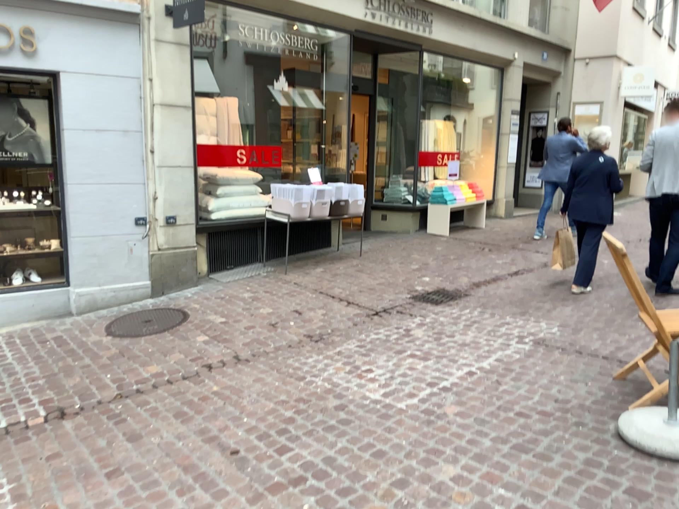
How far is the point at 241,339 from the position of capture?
454cm

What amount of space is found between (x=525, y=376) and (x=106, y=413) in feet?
8.37

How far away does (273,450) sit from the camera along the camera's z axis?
9.09 feet

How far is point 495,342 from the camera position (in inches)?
160

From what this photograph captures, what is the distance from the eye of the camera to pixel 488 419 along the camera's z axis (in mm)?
2918

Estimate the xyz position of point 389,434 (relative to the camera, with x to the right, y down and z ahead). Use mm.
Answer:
(285, 918, 2842)

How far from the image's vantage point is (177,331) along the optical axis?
485 centimetres

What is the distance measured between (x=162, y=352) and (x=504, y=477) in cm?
285

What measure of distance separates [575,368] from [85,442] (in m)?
2.91

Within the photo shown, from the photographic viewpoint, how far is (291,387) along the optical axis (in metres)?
3.54

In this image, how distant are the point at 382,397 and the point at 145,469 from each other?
134 cm

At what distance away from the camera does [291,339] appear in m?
4.46

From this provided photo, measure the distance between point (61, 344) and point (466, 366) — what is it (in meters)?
3.32

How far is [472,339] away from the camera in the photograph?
4.17 m

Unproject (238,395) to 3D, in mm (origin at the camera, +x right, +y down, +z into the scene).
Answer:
(-594, 876, 3480)

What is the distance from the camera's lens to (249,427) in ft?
9.99

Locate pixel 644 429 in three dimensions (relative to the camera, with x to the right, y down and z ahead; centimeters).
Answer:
(142, 80, 255)
